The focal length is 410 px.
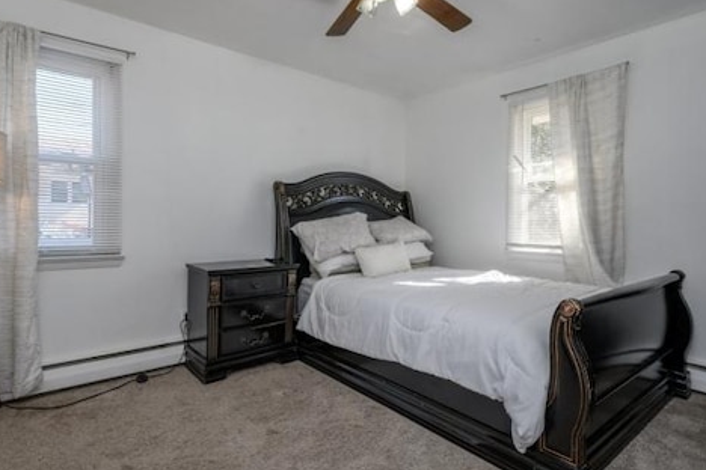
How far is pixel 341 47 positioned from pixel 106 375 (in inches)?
118

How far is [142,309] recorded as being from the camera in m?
3.04

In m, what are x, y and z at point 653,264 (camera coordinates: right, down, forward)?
(2.16, 0.21, 2.87)

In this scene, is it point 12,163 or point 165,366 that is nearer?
point 12,163

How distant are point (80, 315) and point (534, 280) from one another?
3.16m

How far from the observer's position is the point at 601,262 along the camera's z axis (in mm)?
3035

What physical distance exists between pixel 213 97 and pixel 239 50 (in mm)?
466

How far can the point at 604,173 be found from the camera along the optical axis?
3.04m

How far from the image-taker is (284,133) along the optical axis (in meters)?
3.75

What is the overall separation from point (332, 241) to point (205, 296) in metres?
1.06

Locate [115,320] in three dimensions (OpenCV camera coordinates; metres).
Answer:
(-1.67, 0.60, 2.92)

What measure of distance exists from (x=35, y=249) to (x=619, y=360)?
3312 millimetres

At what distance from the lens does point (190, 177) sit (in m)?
3.24

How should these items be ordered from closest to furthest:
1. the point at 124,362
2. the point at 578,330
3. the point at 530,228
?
the point at 578,330 → the point at 124,362 → the point at 530,228

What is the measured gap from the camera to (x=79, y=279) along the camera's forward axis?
2.79 m

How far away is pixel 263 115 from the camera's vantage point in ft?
11.9

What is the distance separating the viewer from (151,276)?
121 inches

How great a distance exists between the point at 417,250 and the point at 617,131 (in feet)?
5.99

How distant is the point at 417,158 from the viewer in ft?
15.0

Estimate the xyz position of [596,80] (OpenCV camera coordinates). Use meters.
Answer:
(1.87, -1.18, 3.07)

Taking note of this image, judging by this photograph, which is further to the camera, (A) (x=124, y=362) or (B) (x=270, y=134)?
(B) (x=270, y=134)

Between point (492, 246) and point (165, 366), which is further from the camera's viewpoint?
point (492, 246)

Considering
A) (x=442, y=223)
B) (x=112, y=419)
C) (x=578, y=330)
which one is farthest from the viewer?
(x=442, y=223)
